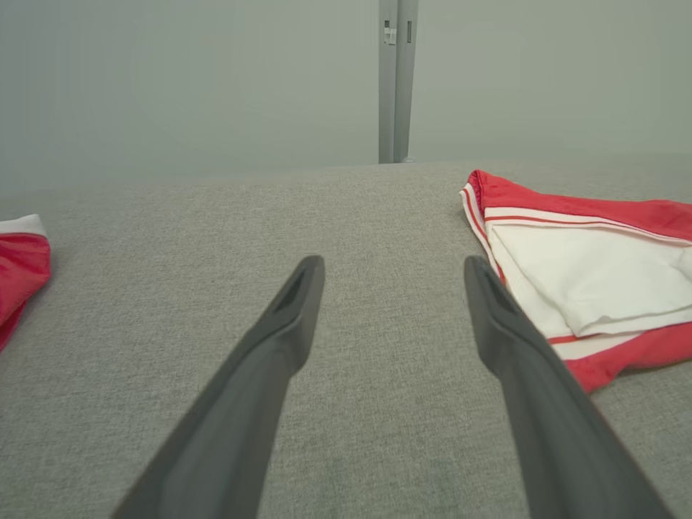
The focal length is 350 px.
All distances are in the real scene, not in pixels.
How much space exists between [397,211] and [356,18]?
1.499 ft

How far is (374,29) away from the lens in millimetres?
602

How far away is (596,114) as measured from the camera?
0.730 m

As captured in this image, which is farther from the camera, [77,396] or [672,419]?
[77,396]

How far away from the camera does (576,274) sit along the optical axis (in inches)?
8.69

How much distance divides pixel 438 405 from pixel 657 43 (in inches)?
36.73

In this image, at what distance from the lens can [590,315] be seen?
187 millimetres

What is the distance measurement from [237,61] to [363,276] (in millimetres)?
549

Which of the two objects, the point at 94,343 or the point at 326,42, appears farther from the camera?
the point at 326,42

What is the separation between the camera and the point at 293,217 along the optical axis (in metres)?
0.325

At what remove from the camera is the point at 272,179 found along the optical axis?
1.330 ft

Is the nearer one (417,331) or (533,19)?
(417,331)

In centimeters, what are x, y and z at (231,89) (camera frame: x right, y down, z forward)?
(-20.6, -30.8, 64.6)

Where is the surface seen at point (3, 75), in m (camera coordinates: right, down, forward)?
(-0.572, -0.308, 0.602)

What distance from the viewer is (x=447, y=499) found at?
152 mm

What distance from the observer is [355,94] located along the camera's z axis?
26.16 inches

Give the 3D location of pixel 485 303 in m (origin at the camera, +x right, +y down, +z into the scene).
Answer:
(0.036, 0.011, 0.087)

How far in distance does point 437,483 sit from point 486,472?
0.076 ft

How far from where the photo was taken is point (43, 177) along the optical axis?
28.19 inches

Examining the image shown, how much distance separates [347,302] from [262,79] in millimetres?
557

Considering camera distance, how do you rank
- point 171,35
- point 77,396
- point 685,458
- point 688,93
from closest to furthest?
point 685,458
point 77,396
point 171,35
point 688,93

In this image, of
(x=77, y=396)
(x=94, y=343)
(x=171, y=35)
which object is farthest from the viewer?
(x=171, y=35)

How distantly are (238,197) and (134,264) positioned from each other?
119mm
